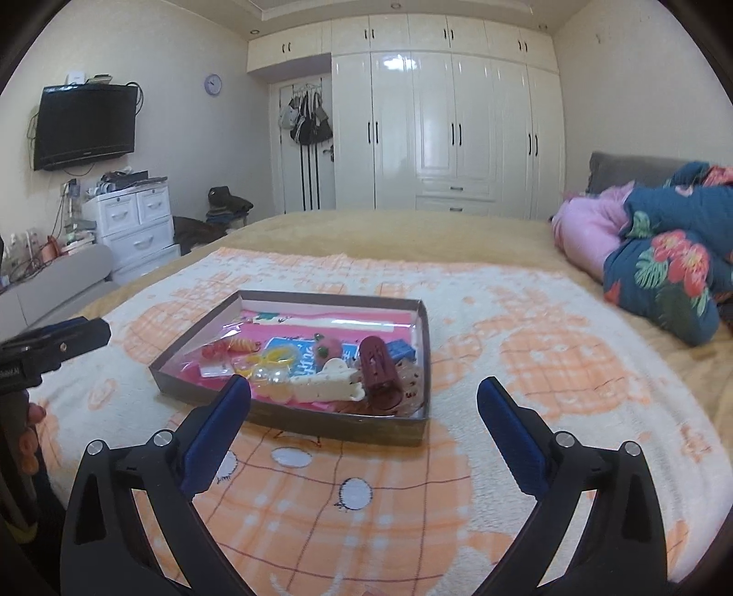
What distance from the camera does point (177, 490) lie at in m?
0.043

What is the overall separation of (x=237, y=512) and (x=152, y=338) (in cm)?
35.3

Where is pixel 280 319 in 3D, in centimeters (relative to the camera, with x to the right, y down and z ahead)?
(-13.1, 2.9, 43.0)

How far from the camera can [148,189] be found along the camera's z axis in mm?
1195

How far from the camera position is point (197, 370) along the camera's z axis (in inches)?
11.32

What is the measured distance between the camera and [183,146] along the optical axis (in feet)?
5.602

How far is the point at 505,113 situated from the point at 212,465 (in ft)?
10.050

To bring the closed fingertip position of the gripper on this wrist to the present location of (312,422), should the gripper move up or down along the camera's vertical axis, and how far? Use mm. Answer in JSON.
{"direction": "down", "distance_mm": 66}

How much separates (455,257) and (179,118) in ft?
7.807

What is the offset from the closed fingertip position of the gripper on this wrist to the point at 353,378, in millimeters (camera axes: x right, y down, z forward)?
(-10, 31, 109)

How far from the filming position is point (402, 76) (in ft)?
6.819

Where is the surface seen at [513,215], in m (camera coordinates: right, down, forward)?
(1.490, -0.854, 2.427)

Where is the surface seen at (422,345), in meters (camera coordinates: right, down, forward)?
(0.072, 0.054, 0.337)

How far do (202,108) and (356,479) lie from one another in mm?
2853

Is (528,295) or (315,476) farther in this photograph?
(528,295)

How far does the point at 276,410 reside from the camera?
0.728ft

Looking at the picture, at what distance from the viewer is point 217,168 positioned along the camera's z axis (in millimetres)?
2228

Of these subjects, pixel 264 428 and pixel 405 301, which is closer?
pixel 264 428

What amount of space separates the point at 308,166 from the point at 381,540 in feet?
11.627

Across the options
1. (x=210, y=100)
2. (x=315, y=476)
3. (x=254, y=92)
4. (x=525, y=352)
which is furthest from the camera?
(x=254, y=92)

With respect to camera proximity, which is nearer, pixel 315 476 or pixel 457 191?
pixel 315 476

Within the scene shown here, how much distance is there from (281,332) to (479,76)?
298.3cm

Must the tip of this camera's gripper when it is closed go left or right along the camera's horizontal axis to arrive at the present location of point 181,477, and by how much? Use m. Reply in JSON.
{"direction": "left", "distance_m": 0.049}

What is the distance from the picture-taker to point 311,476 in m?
0.193

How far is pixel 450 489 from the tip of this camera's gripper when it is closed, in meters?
0.133

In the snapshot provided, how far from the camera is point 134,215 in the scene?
1131 mm

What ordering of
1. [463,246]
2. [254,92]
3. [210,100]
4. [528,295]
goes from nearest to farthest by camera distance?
[528,295]
[463,246]
[210,100]
[254,92]
